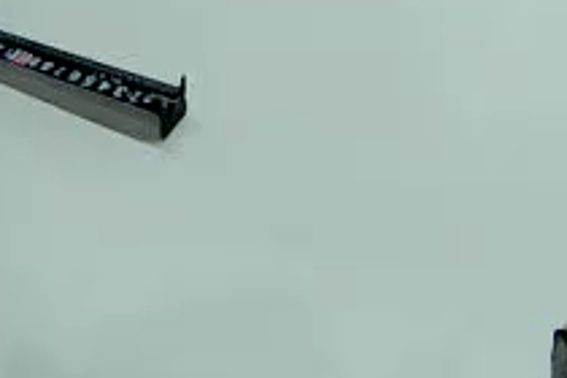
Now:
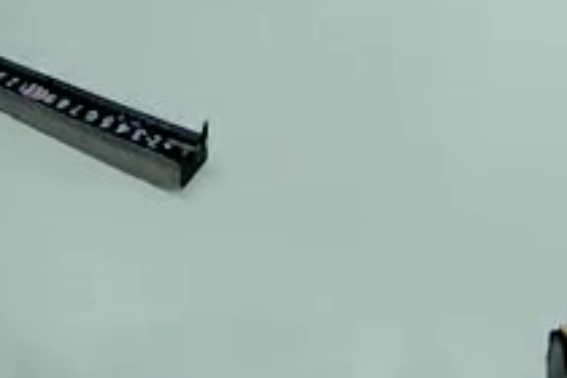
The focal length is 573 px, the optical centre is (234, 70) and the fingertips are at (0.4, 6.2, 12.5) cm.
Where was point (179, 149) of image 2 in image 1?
[159, 102]
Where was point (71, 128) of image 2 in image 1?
[54, 88]
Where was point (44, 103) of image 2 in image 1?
[28, 67]
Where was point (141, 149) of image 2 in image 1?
[122, 105]
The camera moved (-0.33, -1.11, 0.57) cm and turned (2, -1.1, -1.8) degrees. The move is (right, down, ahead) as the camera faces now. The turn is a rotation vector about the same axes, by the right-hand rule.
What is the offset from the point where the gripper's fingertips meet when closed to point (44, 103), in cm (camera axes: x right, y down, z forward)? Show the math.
Match in image 1: (28, 67)
Lens distortion: too large to triangulate
Depth by eye ≈ 29.2 cm
Right of the camera ≈ -10.1 cm
Down from the camera ≈ 1.8 cm
From the fingertips = (right, down, depth) - fingertips = (-10.1, 1.8, 29.2) - (0.4, 6.2, 12.5) = (-10.5, -4.4, 16.7) cm
Is that point where the fingertips would close? no
